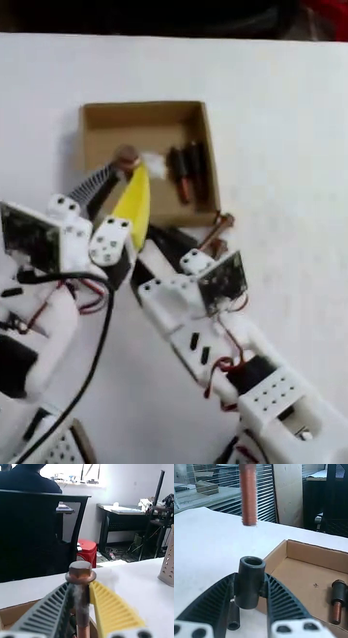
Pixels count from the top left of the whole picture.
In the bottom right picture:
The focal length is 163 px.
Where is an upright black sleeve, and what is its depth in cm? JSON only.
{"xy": [250, 580], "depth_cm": 11.4}
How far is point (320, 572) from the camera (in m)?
0.292
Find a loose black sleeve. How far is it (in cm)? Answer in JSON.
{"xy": [233, 620], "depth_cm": 20.5}
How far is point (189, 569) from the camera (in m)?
0.323
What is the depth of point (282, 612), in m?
0.087
